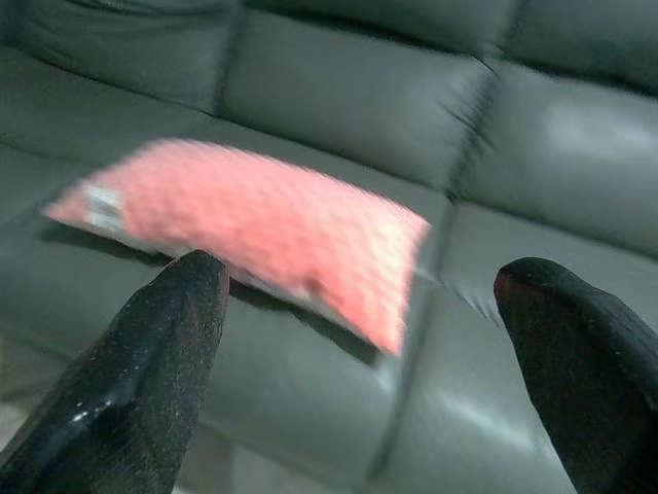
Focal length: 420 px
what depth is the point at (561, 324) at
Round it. 8 cm.
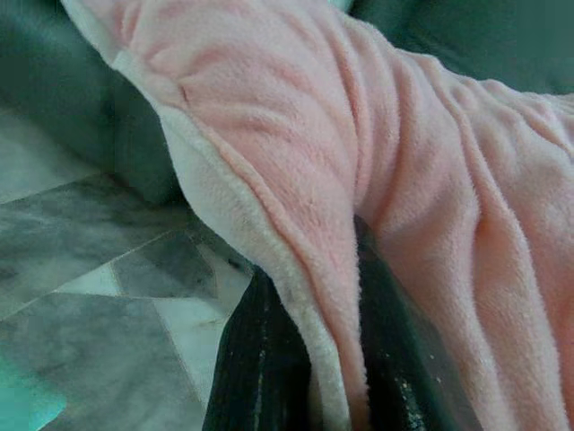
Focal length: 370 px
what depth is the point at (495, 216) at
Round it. 10 cm.
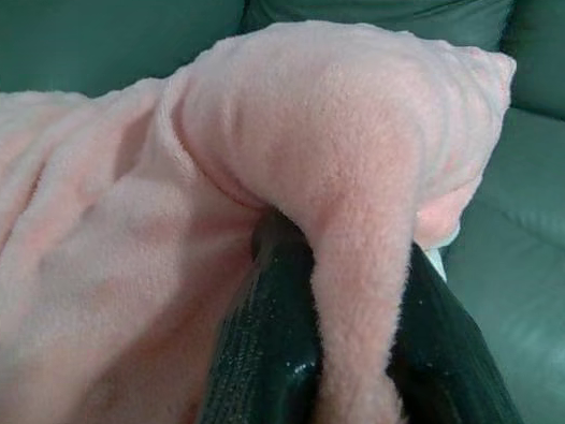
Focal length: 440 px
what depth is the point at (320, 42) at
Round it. 8 cm.
